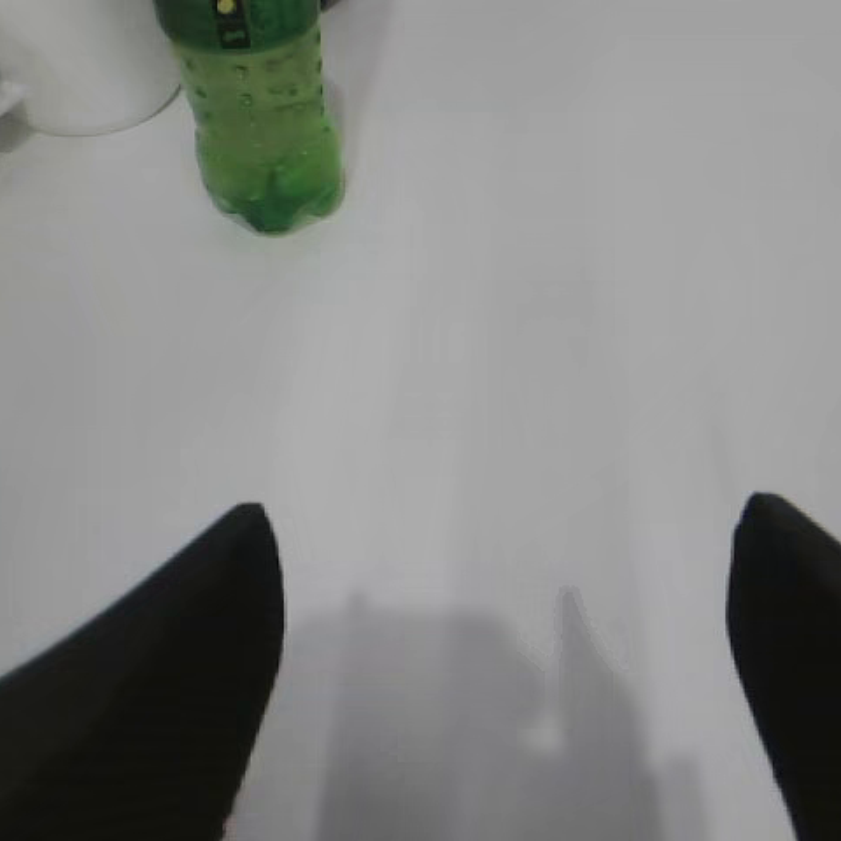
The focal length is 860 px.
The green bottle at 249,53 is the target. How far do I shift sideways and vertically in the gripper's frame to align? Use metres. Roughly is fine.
Left 0.08 metres and up 0.06 metres

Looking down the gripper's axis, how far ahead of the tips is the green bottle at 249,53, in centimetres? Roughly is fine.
Roughly 21 centimetres

